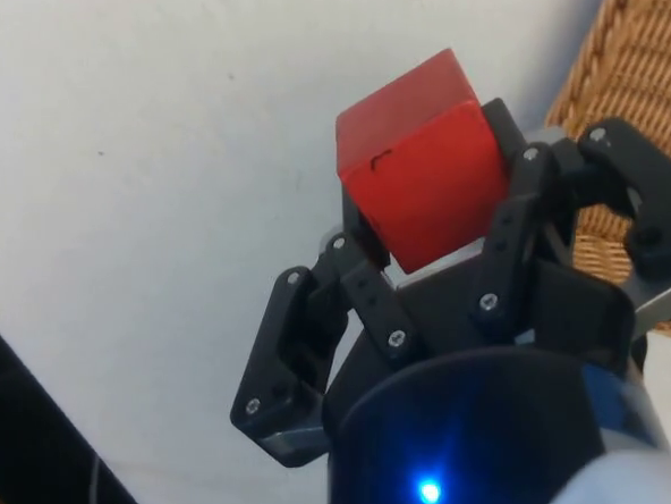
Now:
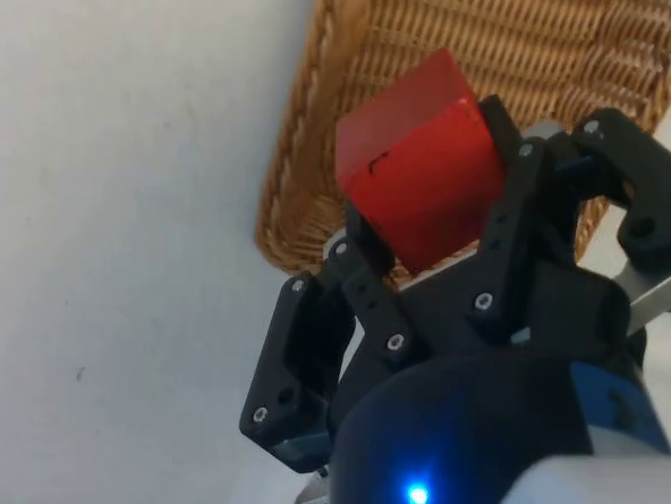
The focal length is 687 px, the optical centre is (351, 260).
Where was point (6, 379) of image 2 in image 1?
[222, 358]
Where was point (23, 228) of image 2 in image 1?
[271, 225]
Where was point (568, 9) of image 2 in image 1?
out of view
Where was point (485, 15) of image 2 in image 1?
out of view
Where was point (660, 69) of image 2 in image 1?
out of view
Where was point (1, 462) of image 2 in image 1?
[198, 434]
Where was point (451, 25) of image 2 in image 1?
out of view
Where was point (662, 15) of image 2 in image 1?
out of view
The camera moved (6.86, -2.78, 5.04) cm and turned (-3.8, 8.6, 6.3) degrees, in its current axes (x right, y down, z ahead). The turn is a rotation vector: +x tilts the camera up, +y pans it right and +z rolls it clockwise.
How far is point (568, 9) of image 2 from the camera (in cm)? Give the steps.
Same point in image 1: out of view, so can't triangulate
Depth ≈ 37.1 cm
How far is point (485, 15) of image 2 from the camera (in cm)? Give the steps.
Same point in image 1: out of view, so can't triangulate
Depth ≈ 36.8 cm
